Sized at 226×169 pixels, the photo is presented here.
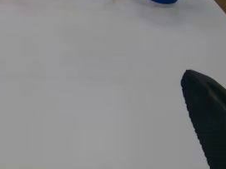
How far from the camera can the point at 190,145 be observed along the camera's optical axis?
0.294 m

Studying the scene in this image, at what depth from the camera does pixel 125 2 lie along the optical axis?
1.674 ft

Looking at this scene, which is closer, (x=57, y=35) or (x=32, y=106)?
(x=32, y=106)

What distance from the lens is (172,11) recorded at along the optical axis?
0.511 m

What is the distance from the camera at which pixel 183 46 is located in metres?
0.429

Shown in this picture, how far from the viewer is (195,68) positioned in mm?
393

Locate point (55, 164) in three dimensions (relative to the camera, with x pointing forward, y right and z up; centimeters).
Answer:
(24.3, -5.3, -7.4)

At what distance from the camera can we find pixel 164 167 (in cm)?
26.7

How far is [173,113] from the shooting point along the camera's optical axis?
322 mm

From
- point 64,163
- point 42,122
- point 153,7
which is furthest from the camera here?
point 153,7

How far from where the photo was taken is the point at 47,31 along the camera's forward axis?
1.306 ft

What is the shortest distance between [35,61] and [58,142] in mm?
129

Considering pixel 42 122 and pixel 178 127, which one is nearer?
pixel 42 122

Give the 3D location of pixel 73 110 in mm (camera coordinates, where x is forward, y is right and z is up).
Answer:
(296, -44, -28)

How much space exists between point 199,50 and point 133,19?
4.54 inches

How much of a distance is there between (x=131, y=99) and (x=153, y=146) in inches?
2.56

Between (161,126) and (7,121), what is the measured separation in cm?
16.2

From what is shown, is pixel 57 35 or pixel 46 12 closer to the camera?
pixel 57 35

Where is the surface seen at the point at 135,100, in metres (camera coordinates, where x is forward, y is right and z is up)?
(0.326, 0.024, -0.018)

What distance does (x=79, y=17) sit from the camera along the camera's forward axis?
0.442m

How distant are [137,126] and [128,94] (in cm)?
4.7

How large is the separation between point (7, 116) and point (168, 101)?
0.609 feet

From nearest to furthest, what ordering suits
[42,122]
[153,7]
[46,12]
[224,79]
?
1. [42,122]
2. [224,79]
3. [46,12]
4. [153,7]
